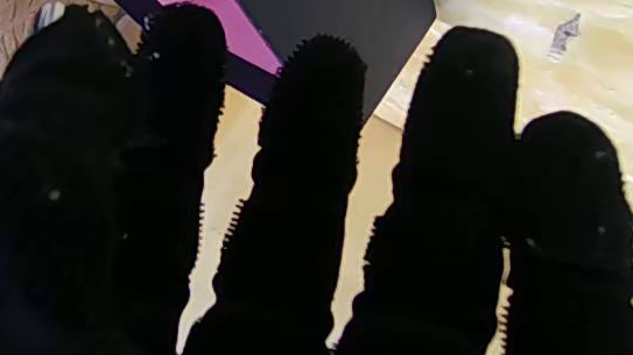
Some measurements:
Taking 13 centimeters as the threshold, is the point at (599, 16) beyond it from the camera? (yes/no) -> Yes
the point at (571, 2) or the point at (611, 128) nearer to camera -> The point at (571, 2)
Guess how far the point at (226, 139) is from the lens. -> 55.8 centimeters
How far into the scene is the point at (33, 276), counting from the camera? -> 6.1 centimeters
